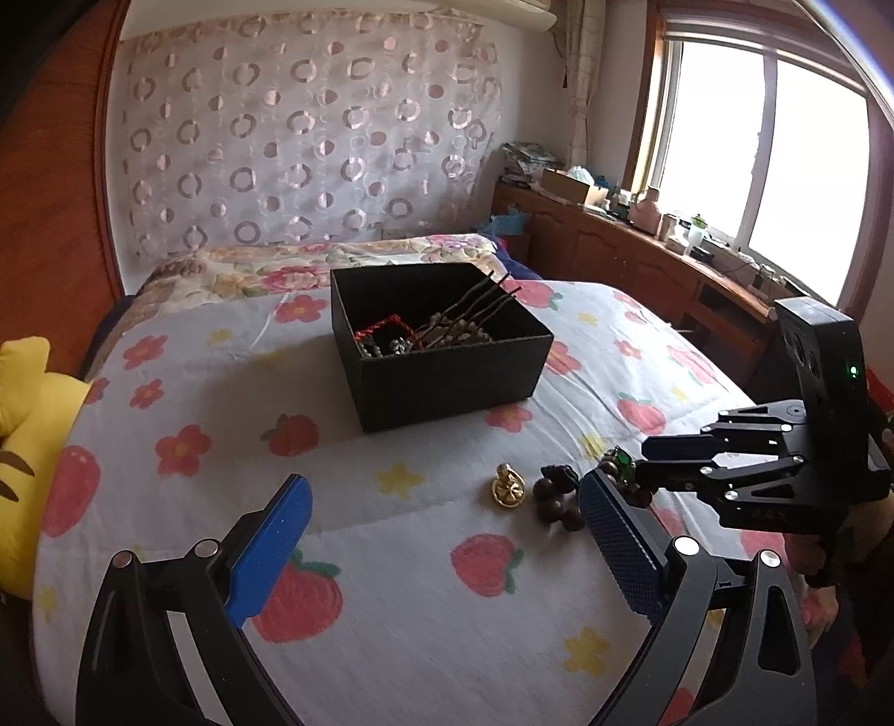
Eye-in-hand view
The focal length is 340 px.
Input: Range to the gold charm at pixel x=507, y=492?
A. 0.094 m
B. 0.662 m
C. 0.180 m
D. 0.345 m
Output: C
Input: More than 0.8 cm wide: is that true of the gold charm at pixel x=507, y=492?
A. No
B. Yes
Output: B
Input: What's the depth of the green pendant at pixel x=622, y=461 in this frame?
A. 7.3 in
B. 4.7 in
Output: A
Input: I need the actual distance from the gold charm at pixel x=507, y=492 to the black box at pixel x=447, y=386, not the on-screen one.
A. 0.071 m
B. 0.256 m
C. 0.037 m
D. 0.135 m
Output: A
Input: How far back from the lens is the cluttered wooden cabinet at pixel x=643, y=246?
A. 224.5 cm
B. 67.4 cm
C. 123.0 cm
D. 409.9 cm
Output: C
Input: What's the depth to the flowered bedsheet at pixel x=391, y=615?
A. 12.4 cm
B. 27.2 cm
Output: A
